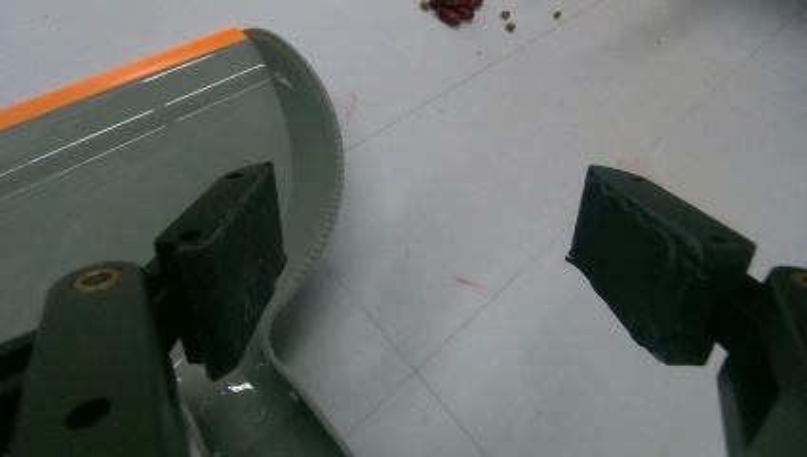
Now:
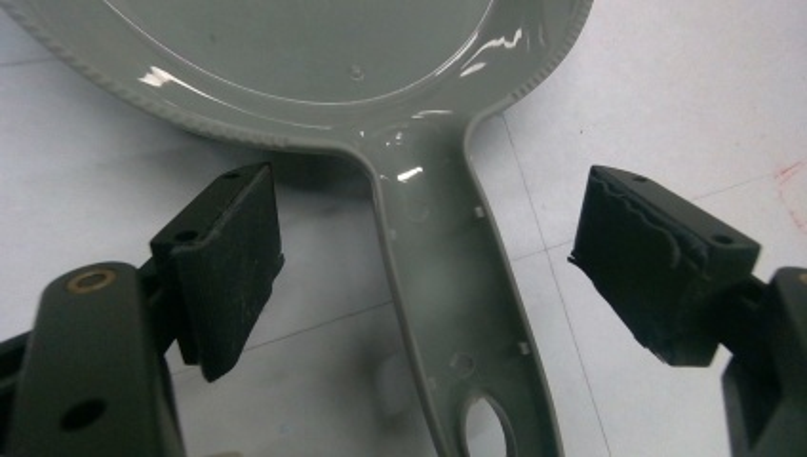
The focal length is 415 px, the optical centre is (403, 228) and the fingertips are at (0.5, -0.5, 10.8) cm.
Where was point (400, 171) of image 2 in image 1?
[235, 384]
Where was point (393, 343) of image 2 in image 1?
out of view
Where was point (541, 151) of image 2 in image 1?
[378, 286]
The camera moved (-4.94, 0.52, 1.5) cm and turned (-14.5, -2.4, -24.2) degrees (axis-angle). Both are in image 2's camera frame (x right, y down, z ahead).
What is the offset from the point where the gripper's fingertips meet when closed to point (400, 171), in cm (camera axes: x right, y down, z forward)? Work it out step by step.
In image 1: (235, 384)
Lens distortion: small
With the camera's turn undone = (235, 384) rotated by (14.5, 2.4, 24.2) degrees = (235, 201)
Disparity in x = 235 − 400 = -165 px
Pixels from centre = 235 − 403 = -168 px
Depth = (focal length × move right − pixels from centre × move ahead) ÷ disparity = (415 × (-4.94) − (-168) × 1.5) ÷ (-165) = (-2050.1 − (-252)) ÷ (-165) = -1798.1 ÷ (-165) = 10.9 cm
Right of the camera = (x − centre x) × depth ÷ focal length = (400 − 403) × 10.9 ÷ 415 = -0.1 cm
Down from the camera = (y − centre y) × depth ÷ focal length = (171 − 228) × 10.9 ÷ 415 = -1.5 cm
Offset = (right, down, depth) − fingertips = (-0.1, -1.5, 10.9) − (0.5, -0.5, 10.8) = (-0.6, -1.0, 0.1) cm
Between the fingers? yes
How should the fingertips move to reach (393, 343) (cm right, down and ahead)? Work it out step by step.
In image 1: out of view, so can't triangulate
Estimated depth ≈ 12.5 cm
Right of the camera = (x − centre x) × depth ÷ focal length = (393 − 403) × 12.5 ÷ 415 = -0.3 cm
Down from the camera = (y − centre y) × depth ÷ focal length = (343 − 228) × 12.5 ÷ 415 = 3.5 cm
Offset = (right, down, depth) − fingertips = (-0.3, 3.5, 12.5) − (0.5, -0.5, 10.8) = (-0.8, 4.0, 1.7) cm
Between the fingers? no
